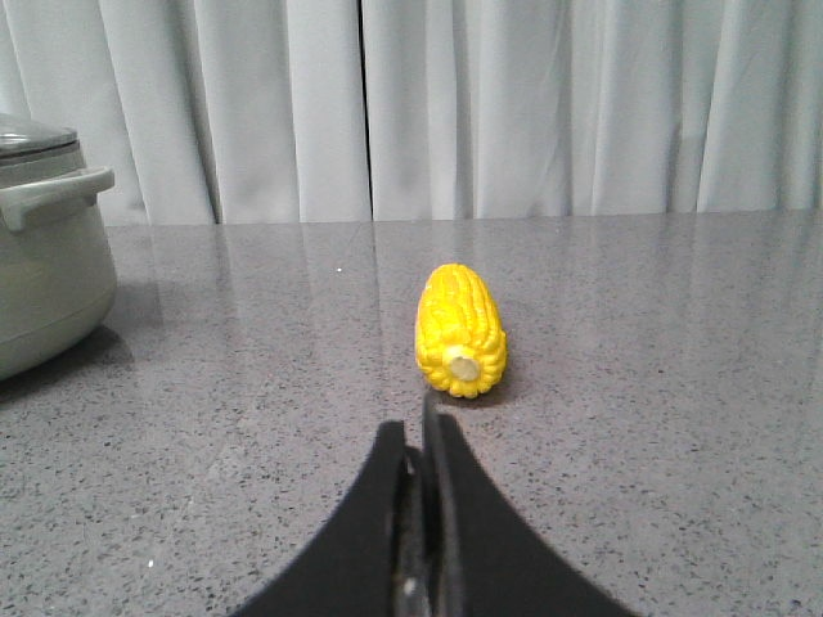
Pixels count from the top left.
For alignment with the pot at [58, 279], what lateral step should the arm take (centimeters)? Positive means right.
-21.9
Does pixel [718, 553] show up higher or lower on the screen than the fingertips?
lower
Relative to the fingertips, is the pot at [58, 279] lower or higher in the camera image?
higher
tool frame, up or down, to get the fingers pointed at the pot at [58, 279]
down
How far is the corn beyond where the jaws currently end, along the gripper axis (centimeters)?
21.1
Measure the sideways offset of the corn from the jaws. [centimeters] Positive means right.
2.3
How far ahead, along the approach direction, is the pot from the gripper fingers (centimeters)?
27.1
